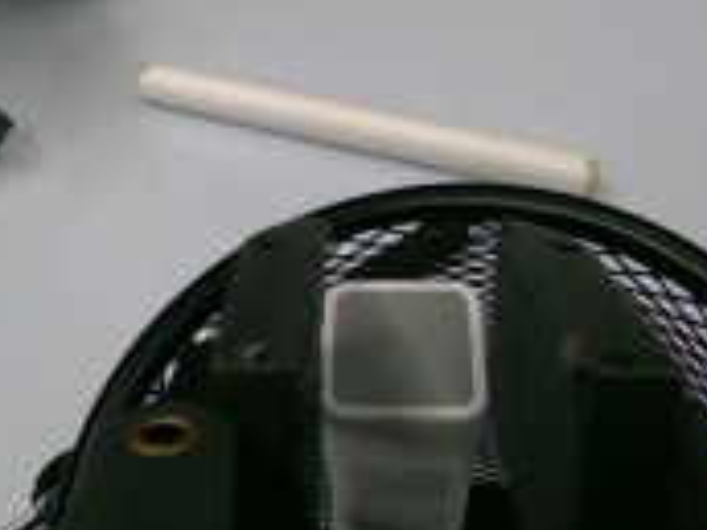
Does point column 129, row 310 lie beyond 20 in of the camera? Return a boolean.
false

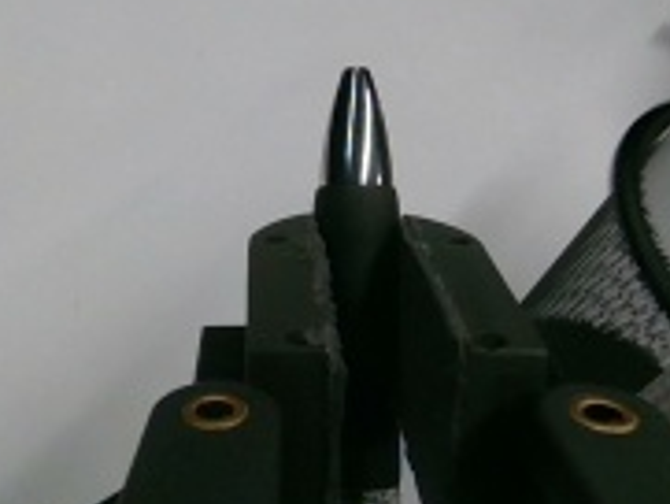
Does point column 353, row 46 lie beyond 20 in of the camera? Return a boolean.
false

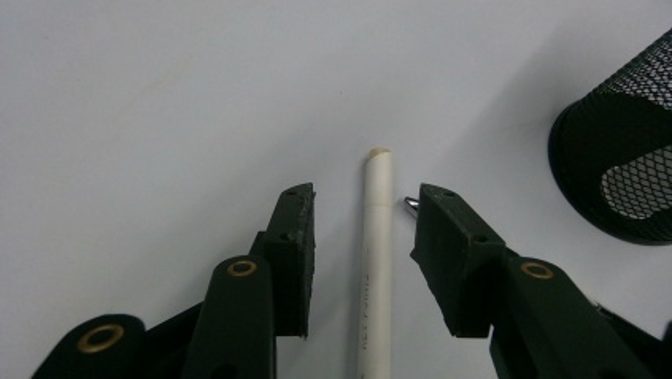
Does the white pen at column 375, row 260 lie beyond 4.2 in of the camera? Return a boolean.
true

